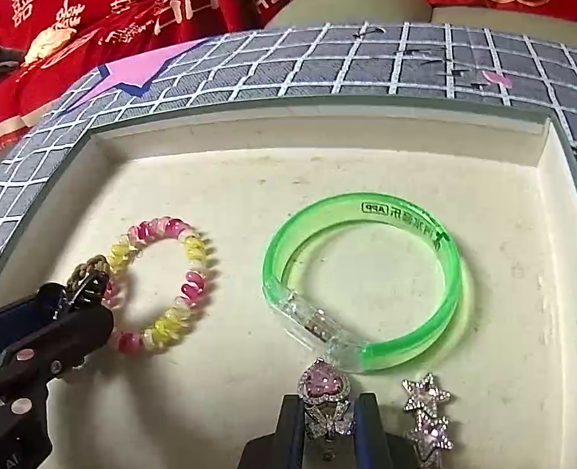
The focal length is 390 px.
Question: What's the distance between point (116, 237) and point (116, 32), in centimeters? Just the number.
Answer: 95.6

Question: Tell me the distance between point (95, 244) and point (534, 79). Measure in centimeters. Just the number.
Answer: 32.4

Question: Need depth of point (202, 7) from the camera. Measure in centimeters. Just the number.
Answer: 71.0

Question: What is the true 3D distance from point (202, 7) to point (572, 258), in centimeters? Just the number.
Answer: 82.5

